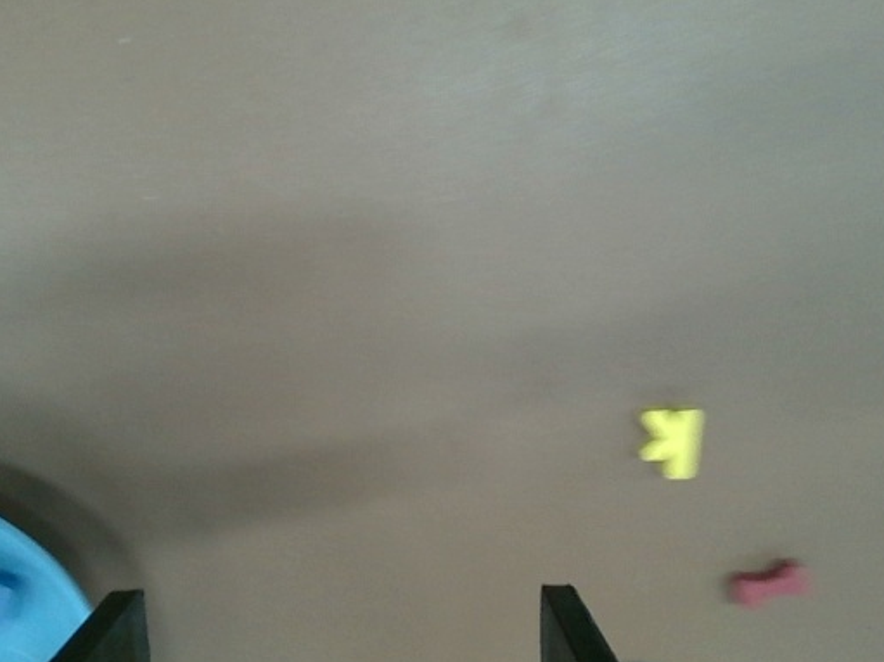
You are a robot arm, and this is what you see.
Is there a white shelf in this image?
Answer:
no
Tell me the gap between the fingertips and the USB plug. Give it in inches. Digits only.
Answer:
not in view
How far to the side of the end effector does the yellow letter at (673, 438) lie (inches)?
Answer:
right: 5.4
